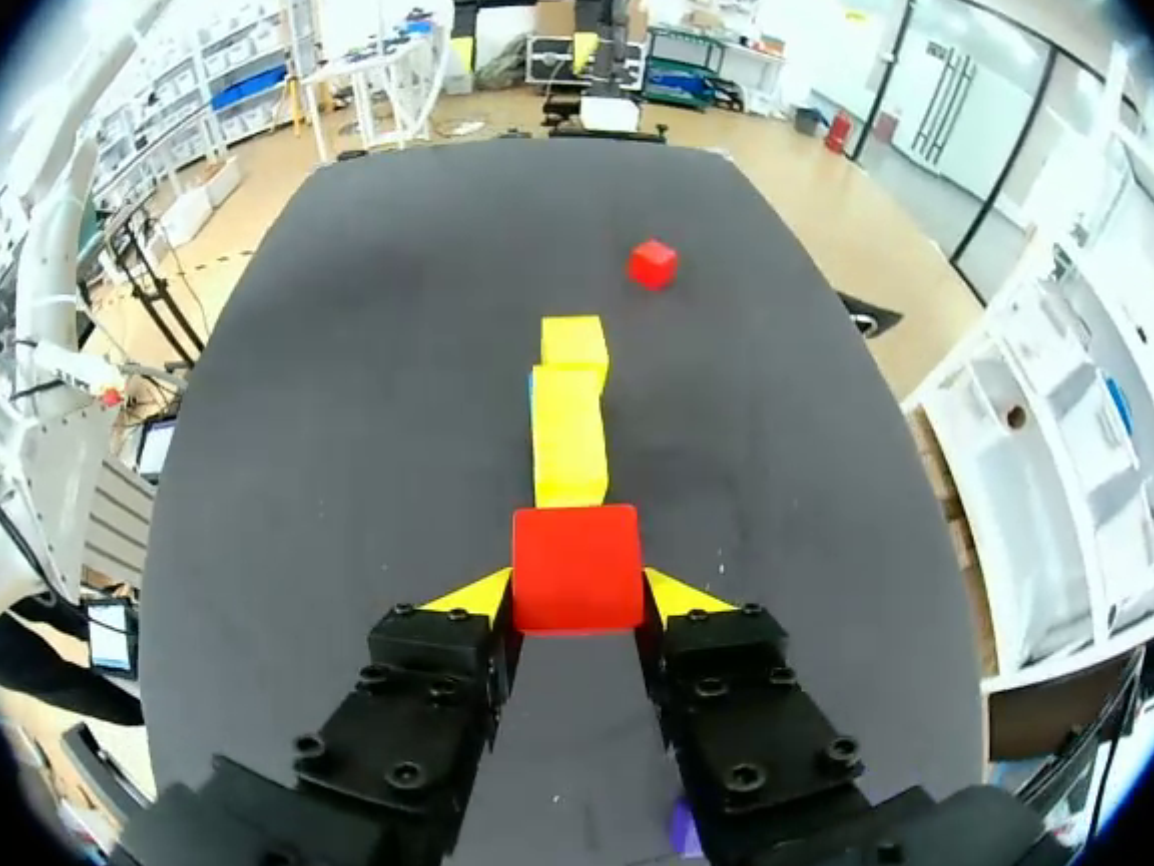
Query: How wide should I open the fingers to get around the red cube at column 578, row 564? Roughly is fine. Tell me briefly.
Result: Approximately 3 cm.
